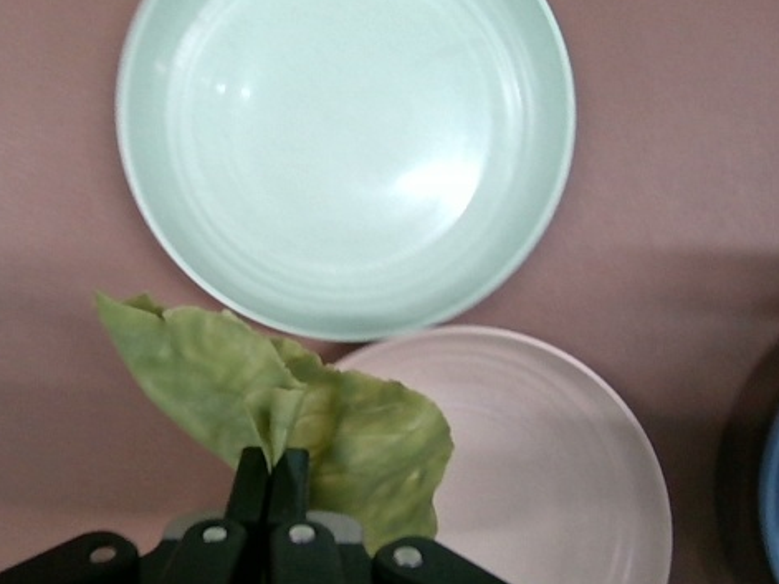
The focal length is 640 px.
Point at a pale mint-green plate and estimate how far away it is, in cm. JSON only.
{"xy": [348, 83], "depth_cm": 29.8}
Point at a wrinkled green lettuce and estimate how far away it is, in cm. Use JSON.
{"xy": [237, 387], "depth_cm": 15.9}
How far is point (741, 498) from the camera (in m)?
0.317
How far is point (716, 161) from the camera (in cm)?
31.2
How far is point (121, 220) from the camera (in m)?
0.301
